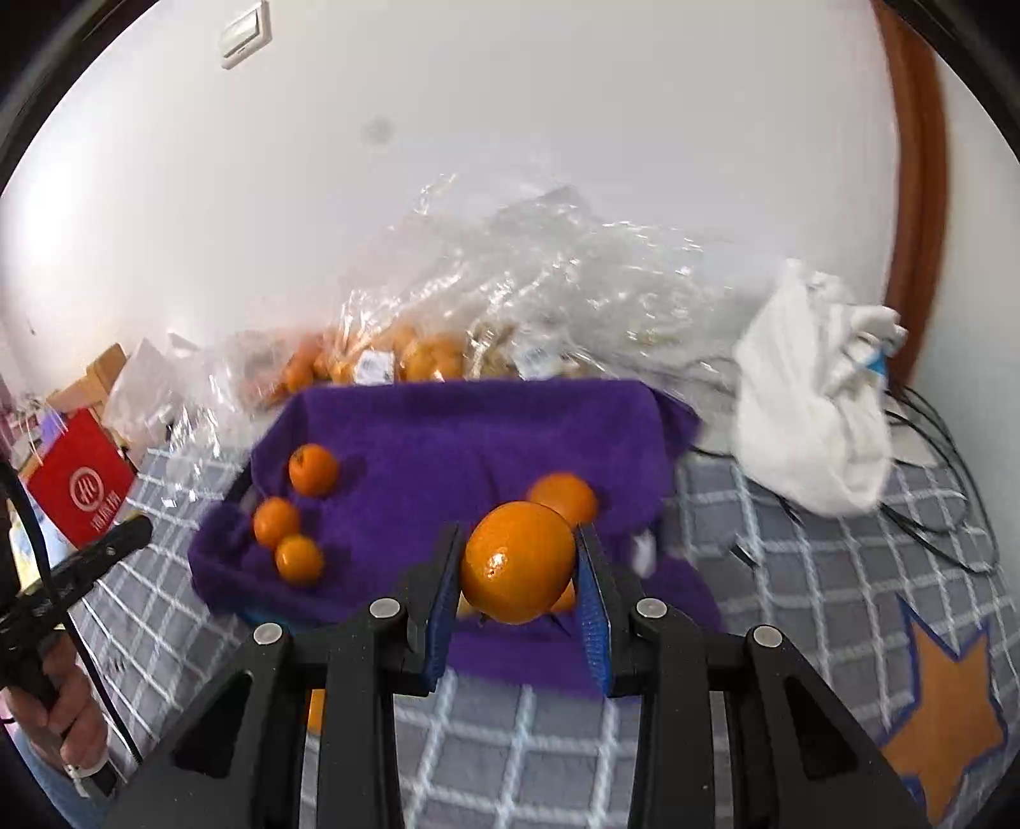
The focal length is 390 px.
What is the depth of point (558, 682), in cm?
16.2
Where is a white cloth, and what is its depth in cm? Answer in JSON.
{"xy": [809, 424], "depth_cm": 19.1}
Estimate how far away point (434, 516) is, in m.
0.261
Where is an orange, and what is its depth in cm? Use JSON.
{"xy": [518, 557], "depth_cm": 9.9}
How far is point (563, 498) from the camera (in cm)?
22.2
